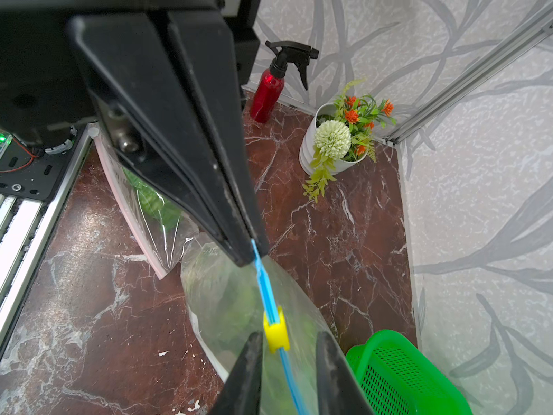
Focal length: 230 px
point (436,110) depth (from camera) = 0.608 m
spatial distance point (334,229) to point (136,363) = 0.414 m
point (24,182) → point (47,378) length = 0.252 m
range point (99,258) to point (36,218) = 0.100 m
